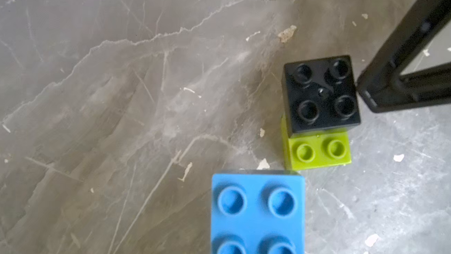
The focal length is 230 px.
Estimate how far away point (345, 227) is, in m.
0.15
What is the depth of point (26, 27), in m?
0.19
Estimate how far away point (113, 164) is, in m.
0.17
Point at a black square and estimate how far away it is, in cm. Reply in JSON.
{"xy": [317, 82], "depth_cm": 11.6}
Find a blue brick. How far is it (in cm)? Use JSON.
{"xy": [257, 222], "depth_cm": 7.8}
